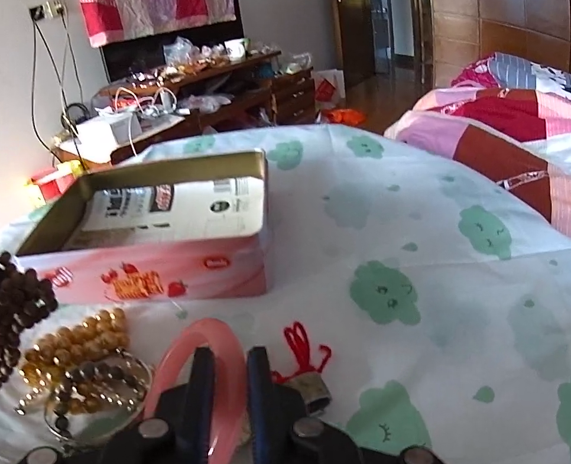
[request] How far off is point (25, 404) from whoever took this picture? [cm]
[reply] about 15.9 cm
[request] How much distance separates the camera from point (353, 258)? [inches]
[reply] about 10.6 in
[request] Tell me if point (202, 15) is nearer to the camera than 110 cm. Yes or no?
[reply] no
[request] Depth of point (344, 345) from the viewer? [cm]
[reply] about 20.2 cm
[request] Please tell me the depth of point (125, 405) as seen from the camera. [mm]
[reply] about 164 mm
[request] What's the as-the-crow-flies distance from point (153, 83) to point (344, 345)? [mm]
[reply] about 1444 mm
